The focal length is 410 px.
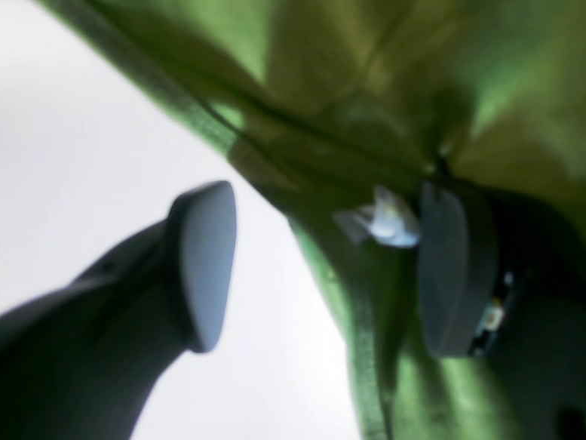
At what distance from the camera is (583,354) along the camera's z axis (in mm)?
59

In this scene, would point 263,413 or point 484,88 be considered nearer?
point 484,88

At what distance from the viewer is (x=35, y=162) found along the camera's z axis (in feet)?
0.675

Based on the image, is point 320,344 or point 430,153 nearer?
point 430,153

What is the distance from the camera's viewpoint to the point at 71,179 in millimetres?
196

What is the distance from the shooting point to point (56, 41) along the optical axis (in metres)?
0.168

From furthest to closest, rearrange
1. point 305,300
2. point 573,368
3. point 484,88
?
point 305,300 → point 484,88 → point 573,368

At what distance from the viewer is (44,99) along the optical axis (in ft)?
0.605

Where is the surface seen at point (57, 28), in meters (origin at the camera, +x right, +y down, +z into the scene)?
(-0.088, -0.072, 0.165)

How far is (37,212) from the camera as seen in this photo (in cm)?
22.3

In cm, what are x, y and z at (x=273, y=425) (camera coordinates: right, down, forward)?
(-0.9, 9.5, 18.8)

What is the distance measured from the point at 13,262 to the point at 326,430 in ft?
0.692

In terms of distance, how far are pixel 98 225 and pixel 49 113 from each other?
0.169 feet

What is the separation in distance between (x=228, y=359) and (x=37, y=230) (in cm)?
12.8

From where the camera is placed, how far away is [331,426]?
0.167 meters

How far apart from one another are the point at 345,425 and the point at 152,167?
0.419 feet

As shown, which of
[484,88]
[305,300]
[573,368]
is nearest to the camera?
[573,368]

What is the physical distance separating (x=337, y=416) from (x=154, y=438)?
0.147 m

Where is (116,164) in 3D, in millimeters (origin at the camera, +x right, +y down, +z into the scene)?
(-71, -23, 175)

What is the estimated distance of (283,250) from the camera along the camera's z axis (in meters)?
0.146

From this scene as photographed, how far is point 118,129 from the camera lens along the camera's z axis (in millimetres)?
167

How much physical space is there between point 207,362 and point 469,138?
0.520 ft
